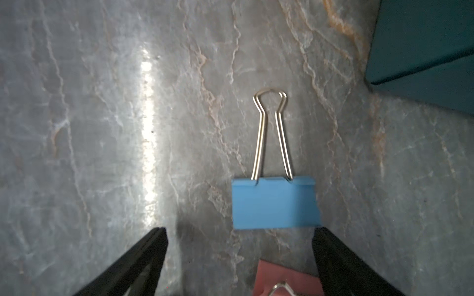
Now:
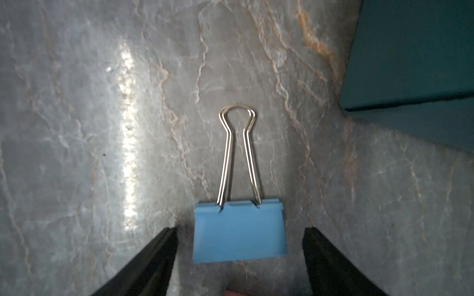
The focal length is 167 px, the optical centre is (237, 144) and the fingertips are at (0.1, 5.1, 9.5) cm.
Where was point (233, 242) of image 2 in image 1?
[268, 210]
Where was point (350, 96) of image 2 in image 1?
[374, 70]
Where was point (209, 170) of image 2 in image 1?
[243, 145]
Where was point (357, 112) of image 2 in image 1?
[383, 85]
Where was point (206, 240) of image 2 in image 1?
[242, 210]
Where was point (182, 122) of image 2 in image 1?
[219, 101]
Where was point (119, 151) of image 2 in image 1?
[164, 128]
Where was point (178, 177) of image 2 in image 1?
[215, 151]
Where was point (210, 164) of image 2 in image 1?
[243, 139]
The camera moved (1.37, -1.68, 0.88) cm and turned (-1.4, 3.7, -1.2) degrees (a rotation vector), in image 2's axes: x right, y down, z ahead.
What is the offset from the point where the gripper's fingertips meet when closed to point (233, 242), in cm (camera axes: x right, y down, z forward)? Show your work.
Same point in image 1: (268, 210)
Lens distortion: small
Corrected for the turn = (268, 210) rotated by (1.4, -3.7, 1.2) degrees = (255, 205)
Shift in y = 205 - 242 = -37 px
Pixels from centre = 205 - 144 = 61 px
Depth = (focal length · move down - pixels from centre · move ahead) / shift = (167 · (-1.68) - 61 · 0.88) / (-37) = (-280.56 - 53.68) / (-37) = -334.24 / (-37) = 9.0 cm
Right of the camera ≈ -0.2 cm
Down from the camera ≈ 5.0 cm
From the fingertips = (right, down, depth) - fingertips = (-0.2, 5.0, 9.0) - (0.1, 5.1, 9.5) = (-0.3, -0.1, -0.5) cm
Would closing now pinch that exact spot? yes
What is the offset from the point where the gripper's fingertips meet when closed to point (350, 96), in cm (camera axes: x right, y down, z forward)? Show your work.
Same point in image 1: (374, 70)
Lens distortion: small
Corrected for the turn = (374, 70) rotated by (1.4, -3.7, 1.2) degrees = (360, 72)
Shift in y = 72 - 96 = -24 px
Pixels from centre = 72 - 144 = -72 px
Depth = (focal length · move down - pixels from centre · move ahead) / shift = (167 · (-1.68) - (-72) · 0.88) / (-24) = (-280.56 - (-63.36)) / (-24) = -217.2 / (-24) = 9.0 cm
Right of the camera ≈ 6.0 cm
Down from the camera ≈ -2.4 cm
From the fingertips = (right, down, depth) - fingertips = (6.0, -2.4, 9.0) - (0.1, 5.1, 9.5) = (5.9, -7.5, -0.5) cm
Would closing now pinch that exact spot? no
